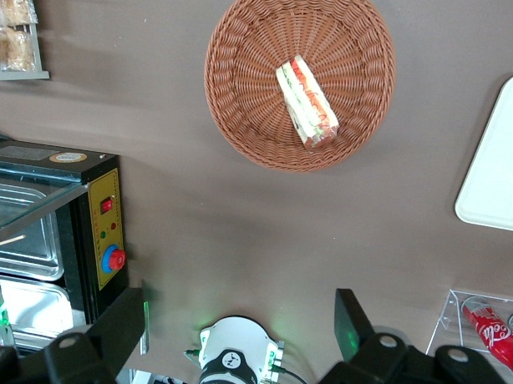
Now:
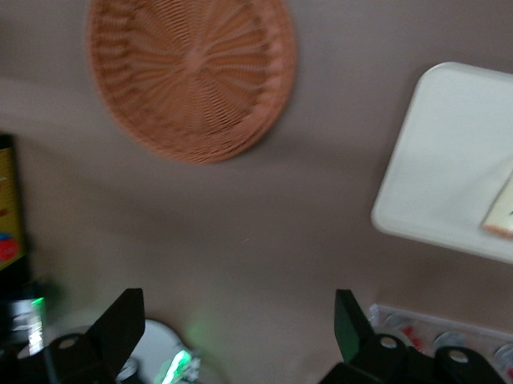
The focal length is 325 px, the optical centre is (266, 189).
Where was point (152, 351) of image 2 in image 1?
[249, 343]
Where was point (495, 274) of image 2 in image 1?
out of view
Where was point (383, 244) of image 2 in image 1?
[463, 234]
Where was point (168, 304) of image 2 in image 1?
[257, 300]
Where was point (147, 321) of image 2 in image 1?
[239, 317]
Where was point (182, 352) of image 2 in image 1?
[270, 345]
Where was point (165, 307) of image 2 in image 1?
[254, 303]
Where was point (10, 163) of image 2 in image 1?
[118, 181]
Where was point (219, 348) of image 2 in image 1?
[304, 338]
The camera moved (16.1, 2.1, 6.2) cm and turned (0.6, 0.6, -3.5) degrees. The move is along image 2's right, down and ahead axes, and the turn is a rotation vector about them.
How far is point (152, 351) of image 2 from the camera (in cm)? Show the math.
Match in image 1: (249, 343)
Lens distortion: small
Without the rotation = (249, 343) rotated by (-0.6, -0.6, 3.5) degrees = (236, 346)
Shift in x = 236 - 152 = 84 px
Pixels from centre = 236 - 266 = -30 px
Depth = (focal length * move right - pixels from centre * move ahead) / shift = (325 * 16.1 - (-30) * 6.2) / 84 = (5232.5 - (-186)) / 84 = 5418.5 / 84 = 64.5 cm
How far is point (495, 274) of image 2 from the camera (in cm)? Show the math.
Match in image 1: out of view, so can't triangulate
Depth ~ 54.2 cm
